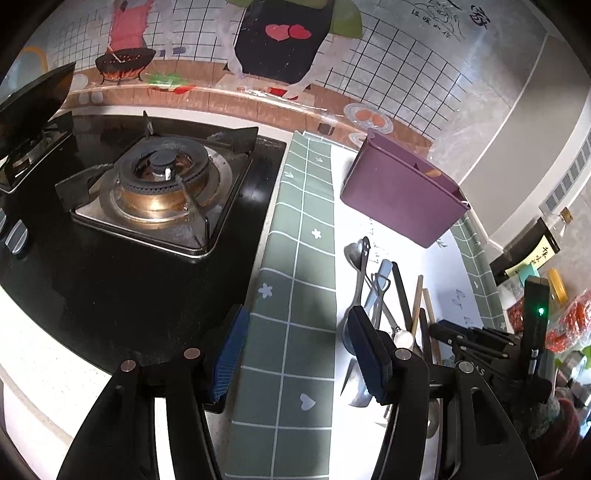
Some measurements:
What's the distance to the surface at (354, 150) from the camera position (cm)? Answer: The camera sees the surface at (354, 150) at a depth of 45.9 centimetres.
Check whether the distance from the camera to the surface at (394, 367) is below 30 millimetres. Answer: nope
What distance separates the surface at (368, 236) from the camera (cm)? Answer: The estimated depth of the surface at (368, 236) from the camera is 31.1 centimetres.
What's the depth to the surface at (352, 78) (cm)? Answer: In this image, the depth of the surface at (352, 78) is roughly 34.5 centimetres.
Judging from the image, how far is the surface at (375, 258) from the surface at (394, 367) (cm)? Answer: Measured in 3D, the distance from the surface at (375, 258) to the surface at (394, 367) is 23.2 centimetres.
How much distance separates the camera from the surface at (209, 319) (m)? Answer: The surface at (209, 319) has a depth from the camera of 0.175 metres.
